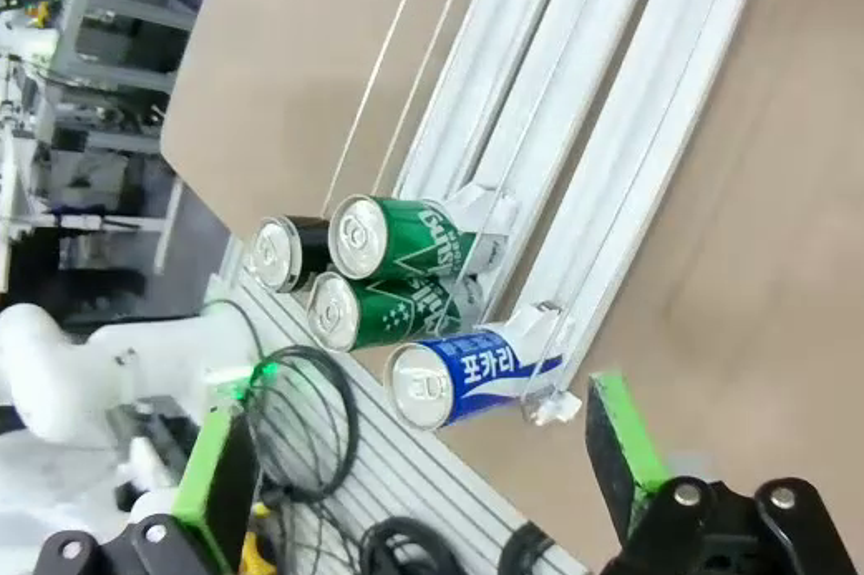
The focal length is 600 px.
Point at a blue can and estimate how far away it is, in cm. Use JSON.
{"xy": [441, 380], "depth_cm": 32.8}
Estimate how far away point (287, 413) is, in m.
0.853
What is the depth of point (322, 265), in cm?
42.4
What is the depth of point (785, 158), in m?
0.344
